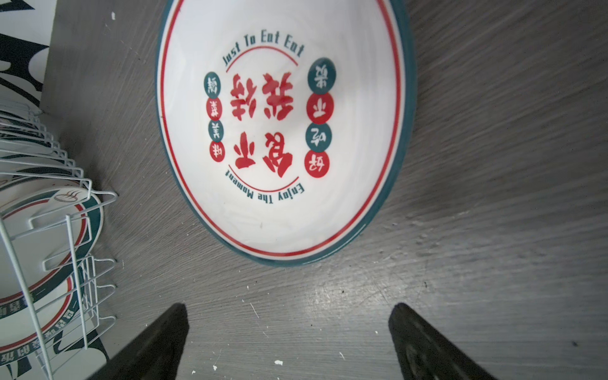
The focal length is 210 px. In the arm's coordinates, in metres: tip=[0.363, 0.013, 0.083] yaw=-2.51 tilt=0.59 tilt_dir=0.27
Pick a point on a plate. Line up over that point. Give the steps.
Plate: pixel (286, 98)
Going straight down, the gripper lands at: (347, 244)
Offset right in the image ≈ -0.044 m
Offset up in the image ≈ 0.093 m
Image right, in the arm's axes = (cos(yaw), sin(yaw)) = (cos(-2.51), sin(-2.51)) = (-0.807, -0.590)
Image up, in the arm's axes = (-sin(yaw), cos(yaw)) = (0.590, -0.807)
Move = offset right × image right + offset up × image up = -0.044 × (-0.807, -0.590) + 0.093 × (0.590, -0.807) = (0.090, -0.049) m
Goal = tip + move = (0.363, 0.013) + (0.090, -0.049) = (0.453, -0.036) m
Length of the move = √(0.090² + (-0.049)²) = 0.102 m
Lined up before moving (within 0.02 m)? 0.102 ≥ 0.02, so no
